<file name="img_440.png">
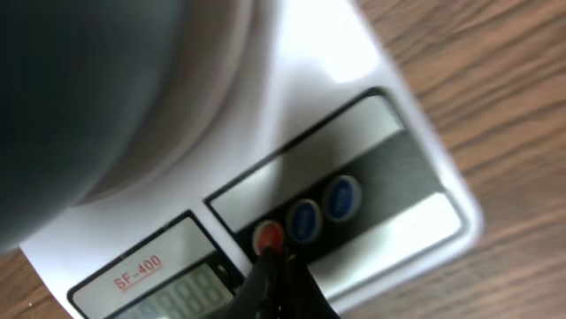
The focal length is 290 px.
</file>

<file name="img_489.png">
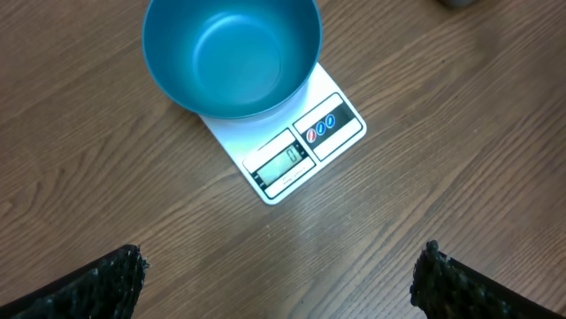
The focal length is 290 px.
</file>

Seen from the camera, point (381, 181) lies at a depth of 35.3 centimetres.
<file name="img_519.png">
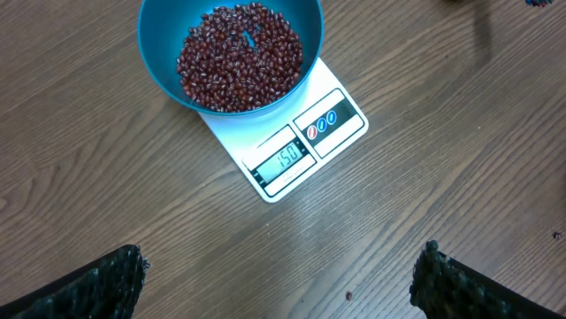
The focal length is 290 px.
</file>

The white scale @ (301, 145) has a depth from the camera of 33.1 centimetres.
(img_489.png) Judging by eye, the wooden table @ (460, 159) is 35.9 centimetres from the camera.
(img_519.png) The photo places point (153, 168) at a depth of 34.2 centimetres.
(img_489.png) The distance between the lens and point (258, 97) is 33.2 centimetres.
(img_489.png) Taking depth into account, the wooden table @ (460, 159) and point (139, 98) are 41.3 centimetres apart.
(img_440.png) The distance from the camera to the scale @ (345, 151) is 9.0 centimetres.
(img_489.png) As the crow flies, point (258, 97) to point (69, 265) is 29.5 centimetres.
